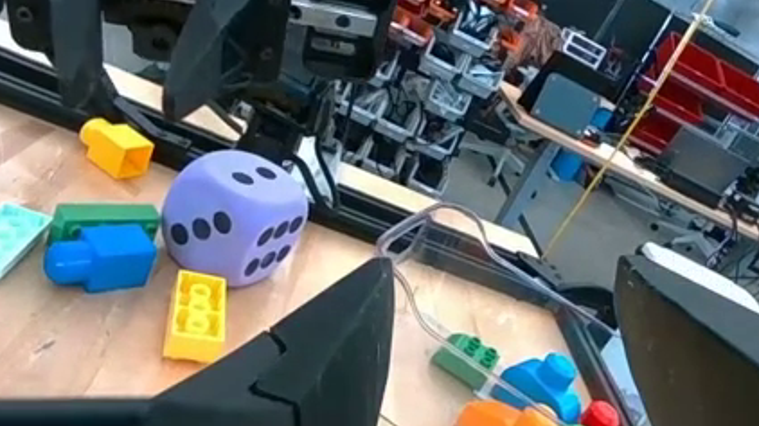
1. From the camera's view, to reach the yellow brick @ (195, 331), which way must the green brick @ (78, 214) travel horizontally?
Right
2. Would the purple die require a move to the left to line up with the stationary gripper?
No
3. moving the gripper 90 millimeters forward: do the fingertips end up short of the yellow brick @ (195, 331)?
Yes
4. Gripper should avoid the yellow brick @ (195, 331). Up or down in the image?
Up
